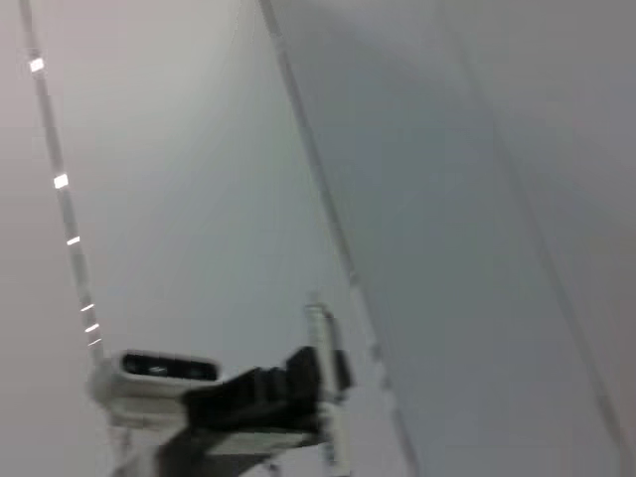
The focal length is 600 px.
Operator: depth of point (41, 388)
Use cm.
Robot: Depth: 77.6 cm.
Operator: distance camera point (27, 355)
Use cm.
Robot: That's 78.2 cm.
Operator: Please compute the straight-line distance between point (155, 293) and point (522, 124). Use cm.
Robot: ~54.9 cm
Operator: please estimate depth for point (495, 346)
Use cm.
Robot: 69.4 cm from the camera.
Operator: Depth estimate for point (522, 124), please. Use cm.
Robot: Around 60.0 cm.
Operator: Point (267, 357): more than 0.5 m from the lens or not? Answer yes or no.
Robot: yes
